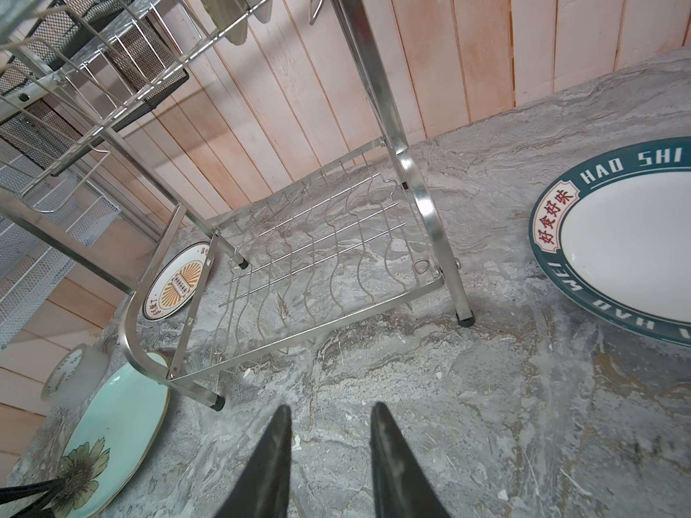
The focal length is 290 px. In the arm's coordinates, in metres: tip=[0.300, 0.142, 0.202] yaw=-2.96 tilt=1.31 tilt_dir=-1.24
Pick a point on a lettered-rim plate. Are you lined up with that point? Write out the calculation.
Lettered-rim plate: at (668, 155)
Going straight down, the gripper lands at: (450, 502)
Error right in the image ≈ 0.269 m
Error up in the image ≈ 0.217 m
Image right, in the arm's axes = (cos(yaw), sin(yaw)) = (cos(-2.96), sin(-2.96)) = (-0.984, -0.181)
Image up, in the arm's axes = (-sin(yaw), cos(yaw)) = (0.181, -0.984)
Move = error right * image right + error up * image up = 0.269 * (-0.984, -0.181) + 0.217 * (0.181, -0.984) = (-0.225, -0.262) m
Goal = tip + move = (0.300, 0.142) + (-0.225, -0.262) = (0.075, -0.120) m
Length of the move = sqrt((-0.225)^2 + (-0.262)^2) = 0.345 m
Lined up (within 0.02 m)? 0.345 >= 0.02, so no
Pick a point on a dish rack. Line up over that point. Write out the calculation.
Dish rack: at (340, 249)
Going straight down, the gripper lands at: (450, 502)
Error right in the image ≈ -0.077 m
Error up in the image ≈ 0.284 m
Image right, in the arm's axes = (cos(yaw), sin(yaw)) = (cos(-2.96), sin(-2.96)) = (-0.984, -0.181)
Image up, in the arm's axes = (-sin(yaw), cos(yaw)) = (0.181, -0.984)
Move = error right * image right + error up * image up = -0.077 * (-0.984, -0.181) + 0.284 * (0.181, -0.984) = (0.127, -0.266) m
Goal = tip + move = (0.300, 0.142) + (0.127, -0.266) = (0.427, -0.124) m
Length of the move = sqrt(0.127^2 + (-0.266)^2) = 0.295 m
Already lined up (within 0.02 m)? 0.295 >= 0.02, so no
